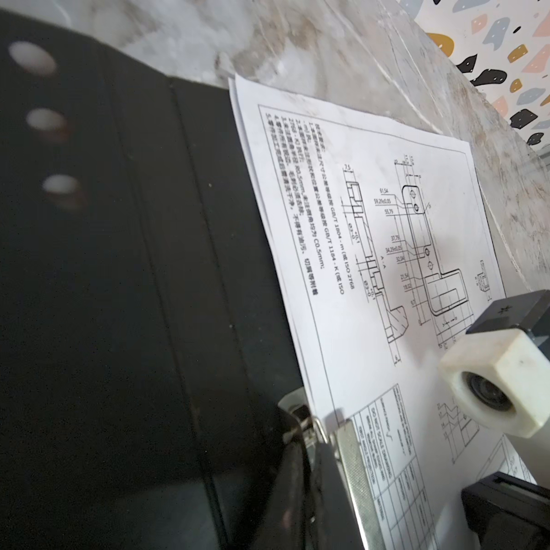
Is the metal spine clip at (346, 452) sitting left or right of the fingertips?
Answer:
Right
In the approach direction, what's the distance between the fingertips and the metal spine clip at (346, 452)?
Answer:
13mm
